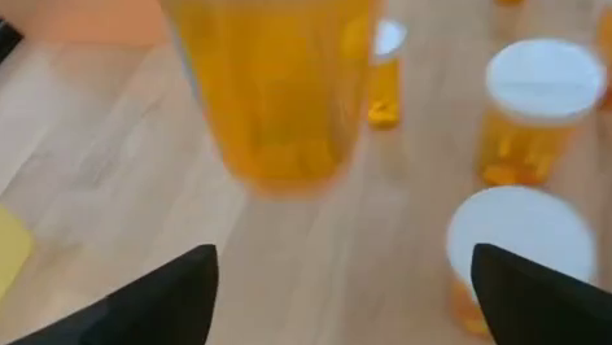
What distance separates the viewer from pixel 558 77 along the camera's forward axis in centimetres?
17.3

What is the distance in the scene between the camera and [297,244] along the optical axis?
0.754 ft

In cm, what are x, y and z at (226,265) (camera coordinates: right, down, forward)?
(-4.4, 5.2, 23.2)

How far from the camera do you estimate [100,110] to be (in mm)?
330

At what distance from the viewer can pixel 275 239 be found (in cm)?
23.5

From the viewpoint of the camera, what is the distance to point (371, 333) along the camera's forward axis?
0.195 meters

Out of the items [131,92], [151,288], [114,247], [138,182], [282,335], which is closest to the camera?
[151,288]

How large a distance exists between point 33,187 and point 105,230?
0.266 ft

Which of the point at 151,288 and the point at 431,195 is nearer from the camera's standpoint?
the point at 151,288

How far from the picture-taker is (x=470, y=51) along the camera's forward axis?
0.926 feet

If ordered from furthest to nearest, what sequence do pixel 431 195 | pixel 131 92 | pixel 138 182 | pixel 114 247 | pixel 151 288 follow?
1. pixel 131 92
2. pixel 138 182
3. pixel 114 247
4. pixel 431 195
5. pixel 151 288

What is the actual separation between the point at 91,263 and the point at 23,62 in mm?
246

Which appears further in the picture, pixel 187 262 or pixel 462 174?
pixel 462 174

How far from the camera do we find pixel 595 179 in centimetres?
21.4

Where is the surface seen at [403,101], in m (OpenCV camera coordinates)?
(0.062, -0.045, 0.270)

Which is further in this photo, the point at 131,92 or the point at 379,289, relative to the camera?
the point at 131,92

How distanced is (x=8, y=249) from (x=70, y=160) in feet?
0.259

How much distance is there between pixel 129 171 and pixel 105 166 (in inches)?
0.85

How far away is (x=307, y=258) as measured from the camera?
22.4 centimetres

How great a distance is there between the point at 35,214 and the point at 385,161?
0.236 metres

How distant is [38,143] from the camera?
0.324 meters

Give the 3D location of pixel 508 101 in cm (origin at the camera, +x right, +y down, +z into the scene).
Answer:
(8.3, -2.9, 17.3)
